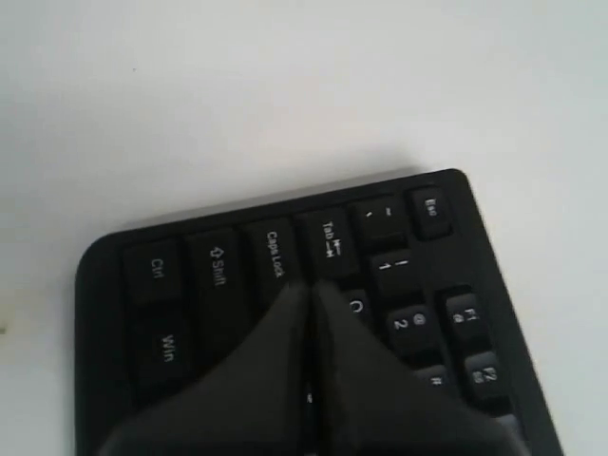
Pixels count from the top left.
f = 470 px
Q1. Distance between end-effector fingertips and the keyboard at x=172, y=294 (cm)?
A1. Approximately 5.1 cm.

